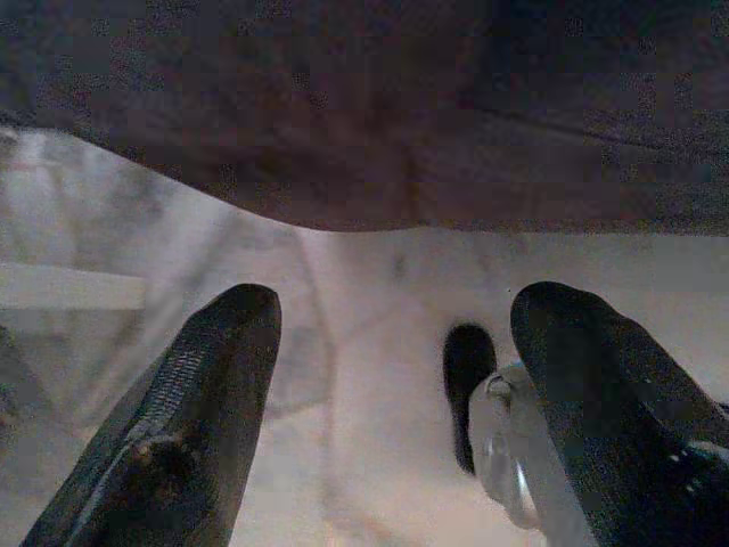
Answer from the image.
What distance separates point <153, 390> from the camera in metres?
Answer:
0.062 meters
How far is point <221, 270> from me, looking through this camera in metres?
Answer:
0.698 meters
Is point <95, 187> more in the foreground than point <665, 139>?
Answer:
No
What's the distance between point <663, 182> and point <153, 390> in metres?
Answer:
0.266 meters
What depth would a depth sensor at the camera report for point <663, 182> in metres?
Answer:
0.243 meters
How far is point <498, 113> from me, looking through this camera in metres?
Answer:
0.201 meters
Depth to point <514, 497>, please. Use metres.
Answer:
0.255 meters
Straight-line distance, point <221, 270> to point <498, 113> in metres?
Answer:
0.577 meters
